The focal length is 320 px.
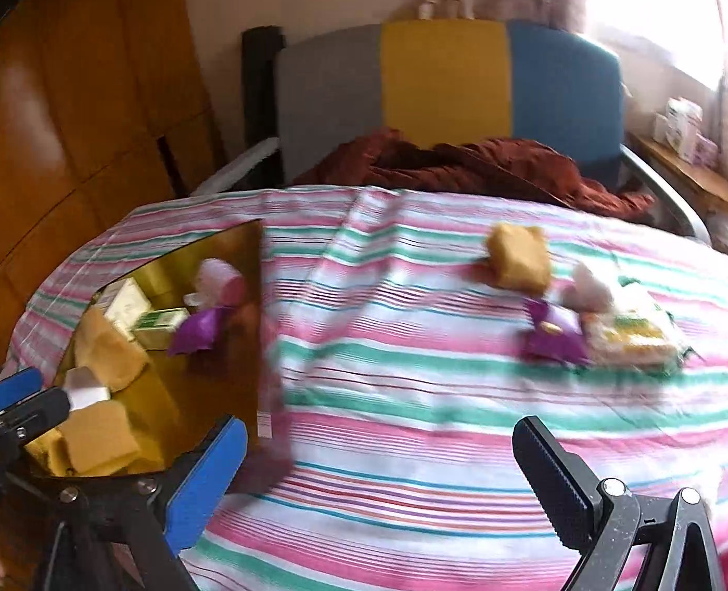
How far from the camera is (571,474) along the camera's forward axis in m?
0.06

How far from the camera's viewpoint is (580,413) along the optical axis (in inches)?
7.20

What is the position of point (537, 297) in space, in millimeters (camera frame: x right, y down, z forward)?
(164, -1, 274)

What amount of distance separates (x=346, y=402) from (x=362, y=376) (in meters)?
0.02

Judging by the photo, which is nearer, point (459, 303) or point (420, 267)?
point (459, 303)

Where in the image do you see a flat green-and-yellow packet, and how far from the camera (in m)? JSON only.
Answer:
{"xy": [633, 337], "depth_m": 0.192}

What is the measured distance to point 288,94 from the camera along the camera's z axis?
89.9 centimetres

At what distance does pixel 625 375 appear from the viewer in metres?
0.20

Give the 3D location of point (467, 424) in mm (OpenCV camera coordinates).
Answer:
(69, 86, 194)

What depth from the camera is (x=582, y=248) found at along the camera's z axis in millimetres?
320

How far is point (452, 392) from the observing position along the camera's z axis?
0.21 meters

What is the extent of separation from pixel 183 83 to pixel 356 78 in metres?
0.83

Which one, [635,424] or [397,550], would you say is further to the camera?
[635,424]

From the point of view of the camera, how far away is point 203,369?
262 millimetres

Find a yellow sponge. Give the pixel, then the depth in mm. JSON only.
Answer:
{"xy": [519, 259], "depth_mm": 269}

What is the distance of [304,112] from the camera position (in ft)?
3.01

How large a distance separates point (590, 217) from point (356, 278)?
0.35 meters

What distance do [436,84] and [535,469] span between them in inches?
37.73

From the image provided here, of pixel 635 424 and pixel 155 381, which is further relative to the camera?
pixel 155 381
